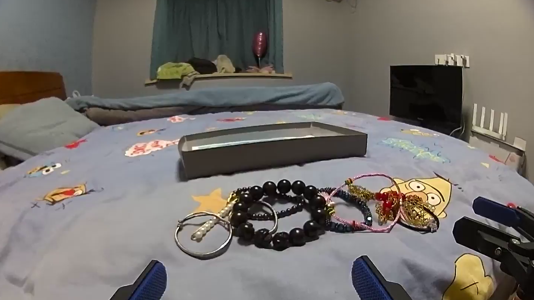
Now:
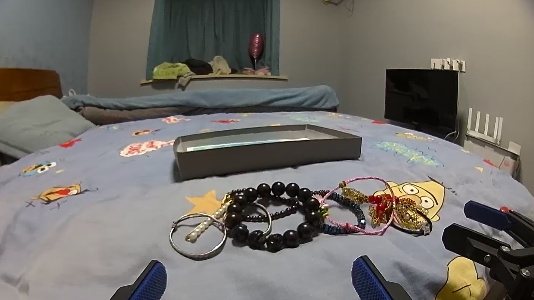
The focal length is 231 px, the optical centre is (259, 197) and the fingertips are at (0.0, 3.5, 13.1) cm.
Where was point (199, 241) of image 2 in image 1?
[204, 240]
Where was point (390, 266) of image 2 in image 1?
[398, 264]
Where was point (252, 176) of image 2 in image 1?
[258, 174]
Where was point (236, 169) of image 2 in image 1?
[242, 167]
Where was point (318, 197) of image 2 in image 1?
[324, 195]
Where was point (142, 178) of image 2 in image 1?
[147, 177]
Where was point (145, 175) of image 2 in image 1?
[151, 174]
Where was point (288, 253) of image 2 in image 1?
[295, 251]
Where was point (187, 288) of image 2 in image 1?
[192, 287]
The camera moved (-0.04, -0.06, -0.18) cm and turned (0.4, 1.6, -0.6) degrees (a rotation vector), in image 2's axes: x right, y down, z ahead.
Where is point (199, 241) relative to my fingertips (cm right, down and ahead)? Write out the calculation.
Same point in image 1: (204, 240)
Lens distortion: small
Without the rotation = (204, 240) rotated by (-0.4, -1.6, 0.6) degrees = (197, 241)
Disparity in x = 197 − 199 = -2 px, too small to triangulate
Depth ≈ 18.5 cm
Right of the camera ≈ -5.0 cm
Down from the camera ≈ 3.7 cm
Offset = (right, down, depth) − fingertips = (-5.0, 3.7, 18.5) − (0.0, 3.5, 13.1) = (-5.0, 0.2, 5.4) cm
Between the fingers? no
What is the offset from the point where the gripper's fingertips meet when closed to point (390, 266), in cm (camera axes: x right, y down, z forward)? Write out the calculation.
Same point in image 1: (398, 264)
Lens distortion: too large to triangulate
Depth ≈ 14.4 cm
Right of the camera ≈ 9.6 cm
Down from the camera ≈ 5.1 cm
Offset = (right, down, depth) − fingertips = (9.6, 5.1, 14.4) − (0.0, 3.5, 13.1) = (9.6, 1.6, 1.3) cm
Between the fingers? no
